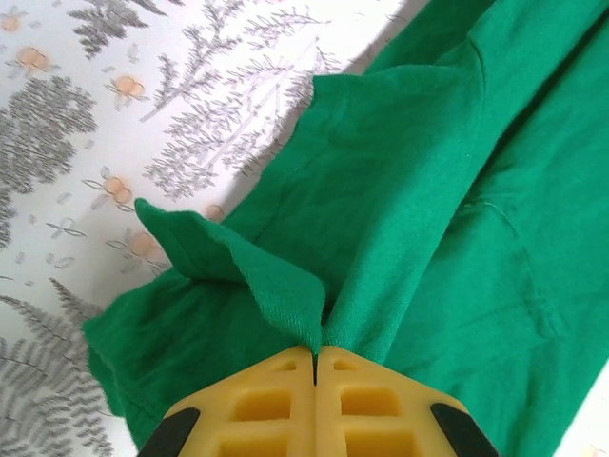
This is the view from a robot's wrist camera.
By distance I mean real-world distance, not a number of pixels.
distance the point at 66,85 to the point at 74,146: 4cm
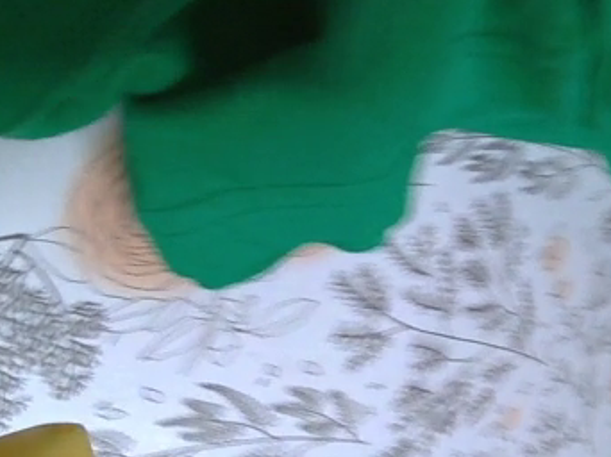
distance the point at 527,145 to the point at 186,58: 14cm
